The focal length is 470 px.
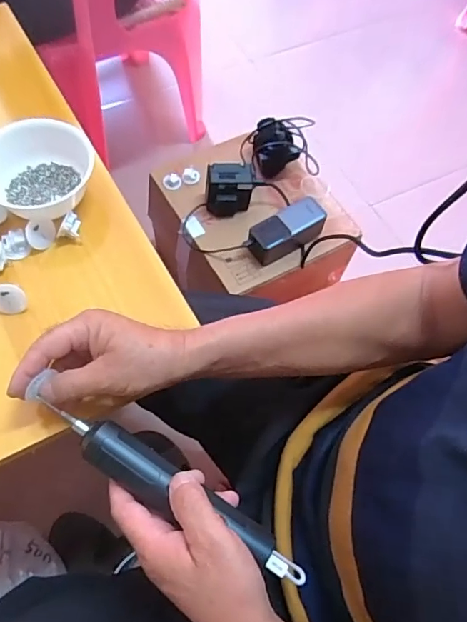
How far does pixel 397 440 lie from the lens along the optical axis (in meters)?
0.346

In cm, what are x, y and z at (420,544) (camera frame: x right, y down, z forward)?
(11.4, 14.8, 28.7)

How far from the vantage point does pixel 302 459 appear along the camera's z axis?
455 mm

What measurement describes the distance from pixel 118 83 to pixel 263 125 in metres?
0.653

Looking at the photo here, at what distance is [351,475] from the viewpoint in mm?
368

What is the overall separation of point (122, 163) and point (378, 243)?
2.266ft

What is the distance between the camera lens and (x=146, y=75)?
1.368 meters

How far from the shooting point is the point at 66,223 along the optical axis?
472 mm

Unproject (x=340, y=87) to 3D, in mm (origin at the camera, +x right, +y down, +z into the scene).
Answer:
(317, -664, 1564)

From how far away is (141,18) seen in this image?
3.182ft

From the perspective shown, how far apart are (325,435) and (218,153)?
2.293 feet

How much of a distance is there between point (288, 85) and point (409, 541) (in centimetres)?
147.0

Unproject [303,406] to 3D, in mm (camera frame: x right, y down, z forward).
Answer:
(69, 105, 486)

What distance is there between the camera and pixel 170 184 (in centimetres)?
88.9

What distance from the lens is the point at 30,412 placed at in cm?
39.8

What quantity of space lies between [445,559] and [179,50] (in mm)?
1073

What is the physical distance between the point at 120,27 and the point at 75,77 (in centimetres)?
12.8

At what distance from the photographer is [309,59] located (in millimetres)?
1512
